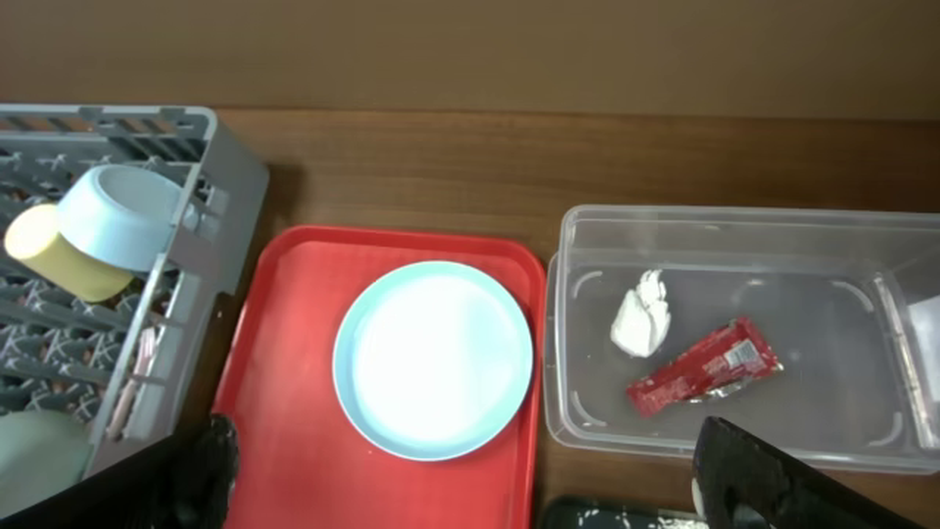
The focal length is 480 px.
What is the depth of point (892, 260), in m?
0.41
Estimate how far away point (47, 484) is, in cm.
34.8
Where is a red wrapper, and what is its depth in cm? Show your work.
Pixel: (732, 357)
Edges: (635, 405), (764, 340)
Apparent size = sqrt((764 - 635)^2 + (405 - 340)^2) = 144 px
True size: about 13.1 cm
Depth = focal length * true size / apparent size = 480 * 13.1 / 144 = 43.7 cm
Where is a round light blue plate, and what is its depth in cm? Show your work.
Pixel: (432, 350)
Edges: (334, 361), (532, 361)
Apparent size = 532 - 334 = 198 px
True size: about 18.5 cm
Depth = focal length * true size / apparent size = 480 * 18.5 / 198 = 44.8 cm
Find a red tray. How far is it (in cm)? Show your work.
Pixel: (320, 479)
Edges: (224, 374), (539, 391)
Apparent size = sqrt((539 - 224)^2 + (391 - 374)^2) = 315 px
True size: about 30.1 cm
Depth = focal length * true size / apparent size = 480 * 30.1 / 315 = 45.9 cm
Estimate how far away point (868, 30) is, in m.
0.42
